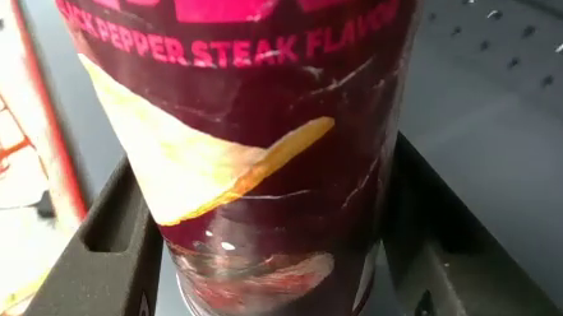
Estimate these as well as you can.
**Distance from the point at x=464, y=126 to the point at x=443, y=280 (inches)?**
That's roughly 10.1 inches.

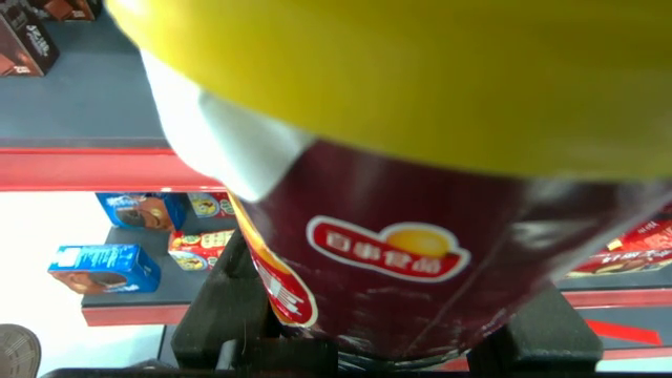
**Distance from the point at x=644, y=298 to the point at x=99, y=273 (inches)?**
That's roughly 39.5 inches.

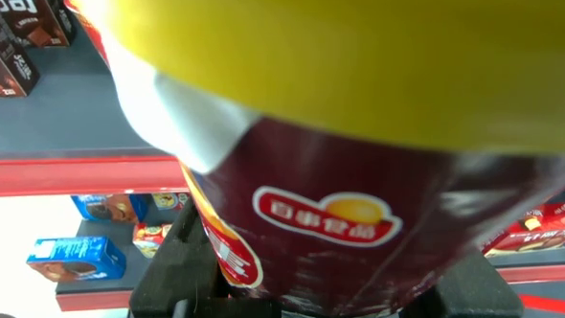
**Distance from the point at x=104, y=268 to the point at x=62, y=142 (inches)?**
That's roughly 14.5 inches.

